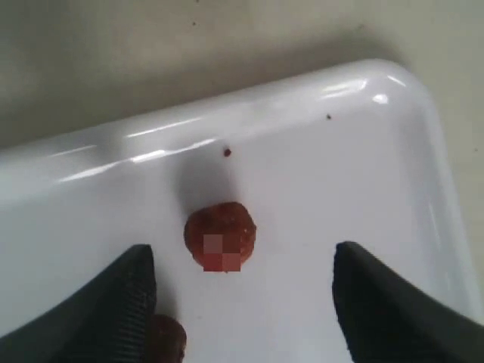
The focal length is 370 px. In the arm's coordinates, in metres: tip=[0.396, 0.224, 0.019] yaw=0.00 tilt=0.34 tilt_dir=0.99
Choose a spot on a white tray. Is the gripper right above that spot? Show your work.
White tray: pixel (361, 175)
Going straight down, the gripper lands at: (236, 256)
Gap right in the image ≈ 0.061 m
Gap up in the image ≈ 0.027 m
Image right, in the arm's axes = (cos(yaw), sin(yaw)) = (cos(0.00), sin(0.00)) = (1.000, 0.000)
Image up, in the arm's axes = (-sin(yaw), cos(yaw)) = (0.000, 1.000)
Move = gap right × image right + gap up × image up = 0.061 × (1.000, 0.000) + 0.027 × (0.000, 1.000) = (0.061, 0.027) m
New position = tip + move = (0.396, 0.224) + (0.061, 0.027) = (0.457, 0.251) m
Distance to move = √(0.061² + 0.027²) = 0.067 m
Lined up (within 0.02 m)? 0.067 ≥ 0.02, so no
